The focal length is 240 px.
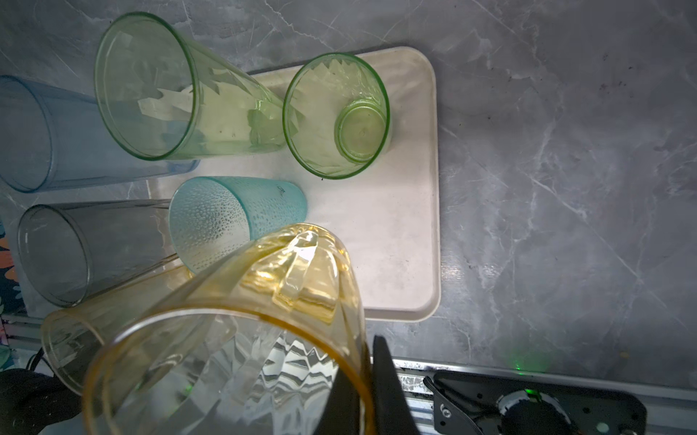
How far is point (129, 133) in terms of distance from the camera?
171 mm

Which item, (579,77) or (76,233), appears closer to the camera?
(76,233)

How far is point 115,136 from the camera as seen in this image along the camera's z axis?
166 millimetres

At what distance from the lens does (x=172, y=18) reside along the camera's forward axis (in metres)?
0.304

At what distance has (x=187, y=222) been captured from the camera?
20.1 centimetres

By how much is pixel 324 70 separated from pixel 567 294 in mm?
303

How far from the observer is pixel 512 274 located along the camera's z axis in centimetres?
25.6

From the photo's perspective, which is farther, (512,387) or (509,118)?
(512,387)

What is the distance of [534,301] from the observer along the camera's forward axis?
25.4 cm

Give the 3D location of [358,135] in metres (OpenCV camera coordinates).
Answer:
(-0.005, -0.076, 0.266)

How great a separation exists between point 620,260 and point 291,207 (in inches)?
12.62

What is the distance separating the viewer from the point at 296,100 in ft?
0.641

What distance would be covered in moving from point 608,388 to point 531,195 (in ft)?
0.668

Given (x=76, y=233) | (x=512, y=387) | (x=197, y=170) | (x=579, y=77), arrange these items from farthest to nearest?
(x=197, y=170), (x=512, y=387), (x=579, y=77), (x=76, y=233)

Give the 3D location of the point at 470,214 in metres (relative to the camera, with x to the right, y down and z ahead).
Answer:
(0.111, 0.004, 0.256)

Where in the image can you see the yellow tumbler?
(241, 313)

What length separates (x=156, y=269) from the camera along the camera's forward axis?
26.4 centimetres

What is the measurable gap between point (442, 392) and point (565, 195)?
0.238 m
